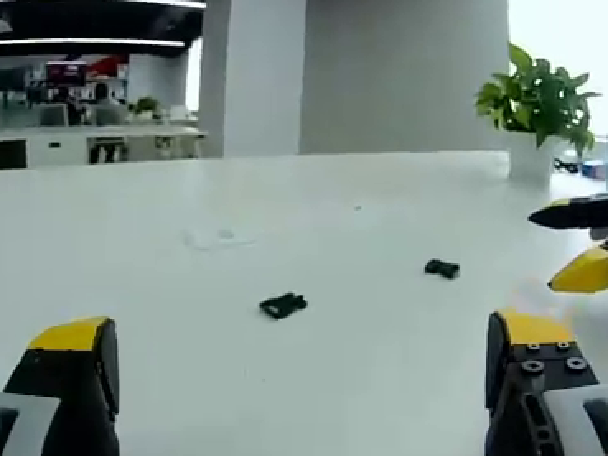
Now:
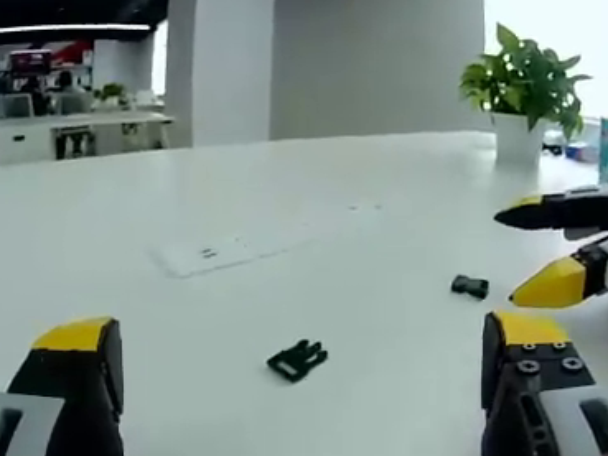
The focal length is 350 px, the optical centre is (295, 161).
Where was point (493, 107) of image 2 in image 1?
[506, 126]
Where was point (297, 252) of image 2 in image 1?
[302, 241]
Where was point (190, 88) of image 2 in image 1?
[222, 103]
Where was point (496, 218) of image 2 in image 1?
moved
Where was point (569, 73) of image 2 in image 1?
[579, 90]
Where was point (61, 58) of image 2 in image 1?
[96, 70]
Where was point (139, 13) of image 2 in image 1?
[173, 30]
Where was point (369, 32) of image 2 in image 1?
[398, 52]
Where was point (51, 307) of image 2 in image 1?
[94, 269]
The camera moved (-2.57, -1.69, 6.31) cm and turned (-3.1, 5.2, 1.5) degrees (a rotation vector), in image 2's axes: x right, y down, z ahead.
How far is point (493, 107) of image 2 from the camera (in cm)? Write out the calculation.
Match in image 1: (506, 126)
Lens distortion: too large to triangulate
Estimated depth ~ 84.5 cm
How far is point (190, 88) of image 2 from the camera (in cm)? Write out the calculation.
Match in image 1: (222, 103)
Lens distortion: small
With the camera's turn undone = (222, 103) rotated by (3.1, -5.2, -1.5) degrees = (185, 84)
Disparity in x = 185 - 190 = -5 px, too small to triangulate
Estimated depth ~ 247.1 cm
